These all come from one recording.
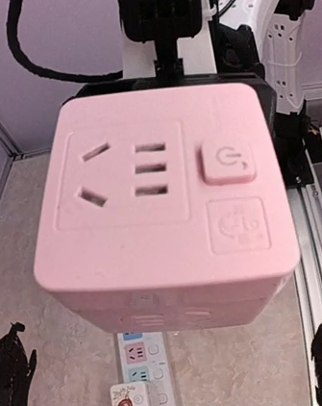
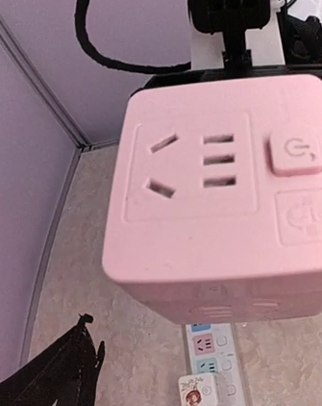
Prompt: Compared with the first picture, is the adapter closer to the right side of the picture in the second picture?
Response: yes

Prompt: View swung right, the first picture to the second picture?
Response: no

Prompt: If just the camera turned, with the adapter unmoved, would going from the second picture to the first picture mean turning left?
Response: no

